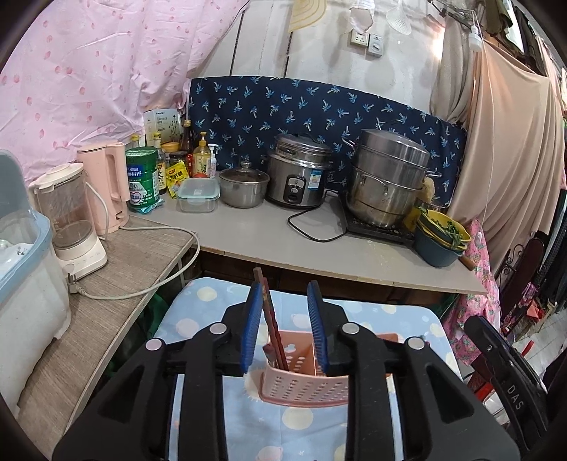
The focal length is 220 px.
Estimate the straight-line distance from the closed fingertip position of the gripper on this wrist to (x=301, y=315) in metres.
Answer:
0.361

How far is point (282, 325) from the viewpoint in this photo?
0.425m

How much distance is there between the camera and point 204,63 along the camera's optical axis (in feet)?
2.835

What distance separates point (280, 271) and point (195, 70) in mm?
1049

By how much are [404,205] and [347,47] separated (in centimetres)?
84.8

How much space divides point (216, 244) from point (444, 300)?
3.143 feet

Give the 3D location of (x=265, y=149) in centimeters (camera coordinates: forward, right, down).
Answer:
(101.0, -8.9, -39.3)

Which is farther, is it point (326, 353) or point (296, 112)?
point (296, 112)

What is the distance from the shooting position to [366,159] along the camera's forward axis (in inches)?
26.08

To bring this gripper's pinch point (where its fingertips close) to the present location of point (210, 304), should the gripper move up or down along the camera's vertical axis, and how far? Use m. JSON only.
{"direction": "down", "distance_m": 0.129}

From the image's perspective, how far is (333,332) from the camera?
0.254 ft

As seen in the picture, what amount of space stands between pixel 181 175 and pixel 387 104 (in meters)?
0.967

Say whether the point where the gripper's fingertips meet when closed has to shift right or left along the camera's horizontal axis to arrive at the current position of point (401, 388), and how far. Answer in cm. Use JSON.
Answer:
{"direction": "right", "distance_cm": 4.1}

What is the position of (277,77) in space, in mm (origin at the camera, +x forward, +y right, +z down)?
(816, -32, -692)

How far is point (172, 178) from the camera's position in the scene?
78.5 centimetres

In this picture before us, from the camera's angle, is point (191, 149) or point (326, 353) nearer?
point (326, 353)

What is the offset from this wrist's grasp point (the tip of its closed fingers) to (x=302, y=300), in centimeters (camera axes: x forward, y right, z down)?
(36.5, 4.3, 13.1)

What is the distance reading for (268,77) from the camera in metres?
0.817

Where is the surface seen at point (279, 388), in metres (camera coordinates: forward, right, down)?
(0.238, -0.007, 0.214)

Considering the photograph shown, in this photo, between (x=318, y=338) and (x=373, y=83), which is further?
(x=373, y=83)

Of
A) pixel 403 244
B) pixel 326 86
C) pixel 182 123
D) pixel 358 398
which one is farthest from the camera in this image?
pixel 182 123

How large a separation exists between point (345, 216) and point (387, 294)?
338 millimetres

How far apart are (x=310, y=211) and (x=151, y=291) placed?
63.8cm

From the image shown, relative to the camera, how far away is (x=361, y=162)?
68.5 centimetres

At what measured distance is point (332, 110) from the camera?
861 mm

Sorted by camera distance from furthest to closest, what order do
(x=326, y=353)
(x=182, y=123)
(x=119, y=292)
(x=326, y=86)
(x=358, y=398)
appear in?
(x=182, y=123) > (x=326, y=86) > (x=119, y=292) > (x=326, y=353) > (x=358, y=398)

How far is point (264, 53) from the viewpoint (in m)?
0.839
